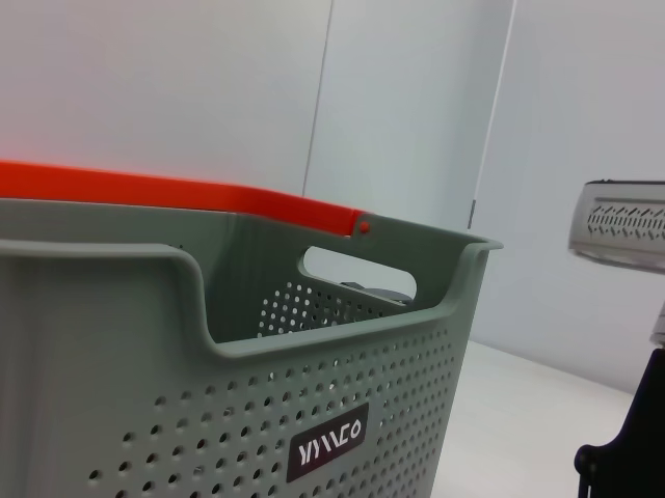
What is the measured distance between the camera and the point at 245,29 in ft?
1.735

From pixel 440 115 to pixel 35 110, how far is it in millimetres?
516

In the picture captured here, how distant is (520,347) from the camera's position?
3.006 feet

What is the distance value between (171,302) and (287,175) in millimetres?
417

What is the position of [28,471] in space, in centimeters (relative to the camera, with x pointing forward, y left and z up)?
(18.1, 8.4, -6.2)

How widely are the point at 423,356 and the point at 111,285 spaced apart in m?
0.210

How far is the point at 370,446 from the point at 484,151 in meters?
0.684

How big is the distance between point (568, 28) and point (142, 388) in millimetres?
828

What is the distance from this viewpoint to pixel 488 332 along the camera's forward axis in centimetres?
94.2

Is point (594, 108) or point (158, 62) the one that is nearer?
point (158, 62)

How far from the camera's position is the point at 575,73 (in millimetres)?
852

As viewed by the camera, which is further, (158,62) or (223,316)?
(223,316)

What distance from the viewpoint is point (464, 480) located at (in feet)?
1.654

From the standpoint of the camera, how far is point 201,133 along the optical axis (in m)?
0.520

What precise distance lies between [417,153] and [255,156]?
10.88 inches

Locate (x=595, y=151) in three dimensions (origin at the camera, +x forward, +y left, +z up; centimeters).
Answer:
(84.3, -35.7, 13.4)

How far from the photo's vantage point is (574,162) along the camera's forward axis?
2.820ft

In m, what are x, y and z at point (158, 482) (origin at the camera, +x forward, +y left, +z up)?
(0.220, 0.058, -0.079)

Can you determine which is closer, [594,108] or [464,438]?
[464,438]

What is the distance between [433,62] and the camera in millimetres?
759

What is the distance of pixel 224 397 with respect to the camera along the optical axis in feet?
0.764

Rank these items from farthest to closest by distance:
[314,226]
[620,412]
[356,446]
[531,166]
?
1. [531,166]
2. [620,412]
3. [314,226]
4. [356,446]

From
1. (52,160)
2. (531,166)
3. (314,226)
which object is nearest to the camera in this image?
(52,160)
